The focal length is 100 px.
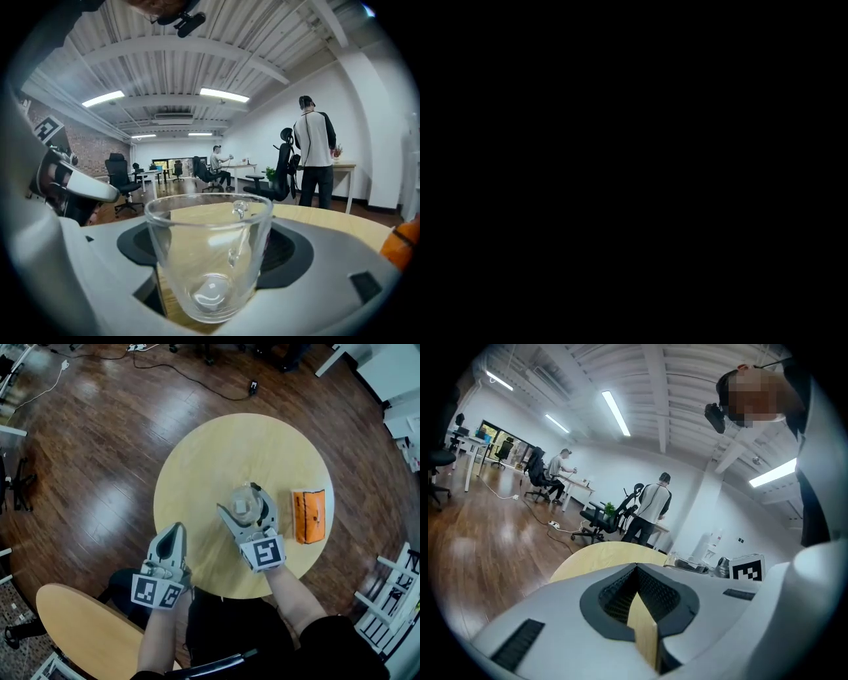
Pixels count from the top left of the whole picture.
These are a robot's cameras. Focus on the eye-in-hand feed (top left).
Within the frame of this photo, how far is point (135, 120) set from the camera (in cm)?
361.9

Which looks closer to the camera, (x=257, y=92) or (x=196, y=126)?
(x=257, y=92)

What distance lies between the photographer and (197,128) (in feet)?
18.236

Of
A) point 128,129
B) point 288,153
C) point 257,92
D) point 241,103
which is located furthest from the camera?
point 128,129

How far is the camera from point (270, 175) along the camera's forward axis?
127.7 centimetres

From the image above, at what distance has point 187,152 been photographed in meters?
5.857

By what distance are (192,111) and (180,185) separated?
3.272 metres

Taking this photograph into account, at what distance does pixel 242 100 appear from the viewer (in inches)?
87.49

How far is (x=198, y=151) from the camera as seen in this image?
599.5cm

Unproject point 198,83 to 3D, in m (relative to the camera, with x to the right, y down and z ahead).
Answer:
(-0.290, -2.274, 2.259)

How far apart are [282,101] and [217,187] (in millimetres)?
3267

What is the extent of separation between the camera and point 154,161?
5.463m

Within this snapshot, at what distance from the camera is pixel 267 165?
305.6 cm

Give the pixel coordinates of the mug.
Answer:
[208,262]

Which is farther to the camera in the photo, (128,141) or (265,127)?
(128,141)

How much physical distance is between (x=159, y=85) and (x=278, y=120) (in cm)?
345.9

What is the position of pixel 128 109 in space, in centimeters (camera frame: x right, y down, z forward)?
(-296.2, -210.3, 275.1)

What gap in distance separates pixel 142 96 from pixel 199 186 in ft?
12.263
